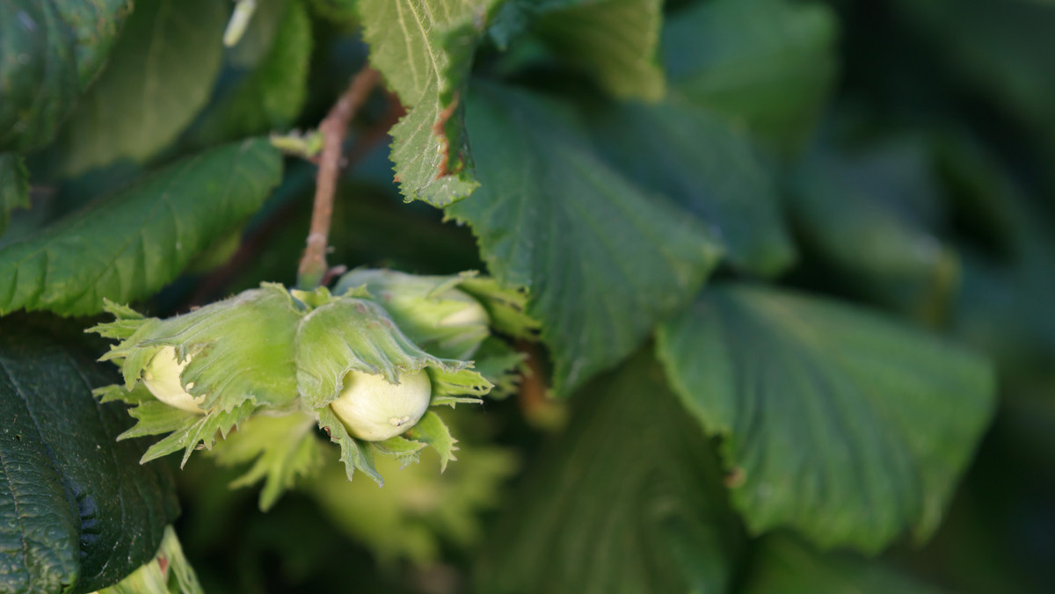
If I'm looking through this camera, how far away is the green hazelnut at (381, 404)? Answer in cm. A rough figure will do.
17 cm

If I'm looking through this camera, how far away is the brown twig at (331, 177)? Answer in cm. A rough figure will do.
20 cm

If I'm looking through this camera, how far away is point (518, 271)? Answer in cm. A rough figure will do.
19 cm

